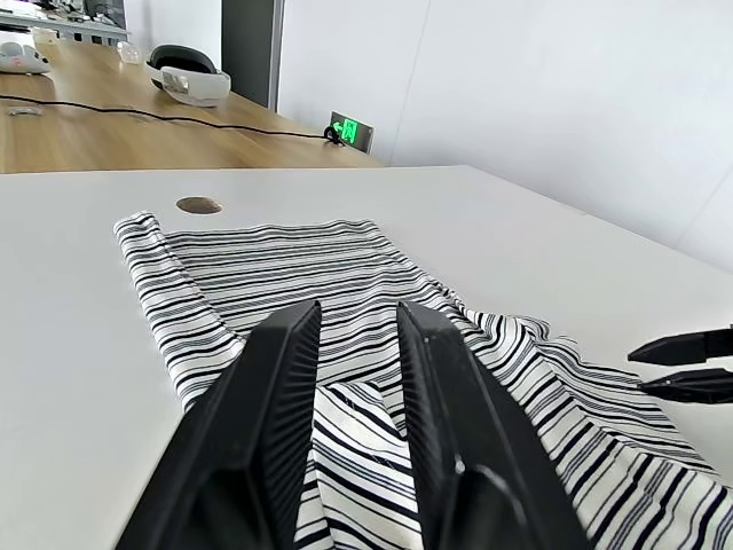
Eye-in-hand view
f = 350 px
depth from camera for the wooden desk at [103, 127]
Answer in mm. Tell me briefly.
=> Maybe 548 mm.
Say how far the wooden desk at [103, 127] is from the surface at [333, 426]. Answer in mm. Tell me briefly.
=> About 636 mm.
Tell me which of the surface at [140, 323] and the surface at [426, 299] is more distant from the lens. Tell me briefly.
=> That's the surface at [426, 299].
